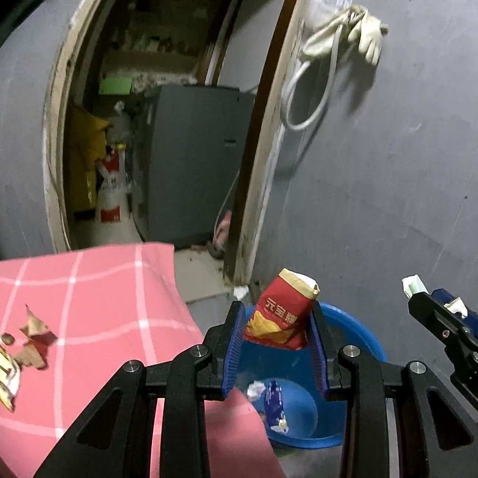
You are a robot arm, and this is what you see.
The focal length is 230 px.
Looking at the red snack packet, how wide is it?
Answer:
My estimate is 2.6 cm.
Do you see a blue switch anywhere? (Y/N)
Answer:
N
Locate a pink checked cloth and estimate the distance from the camera (centimeters).
Answer:
(86, 296), 20.2 cm
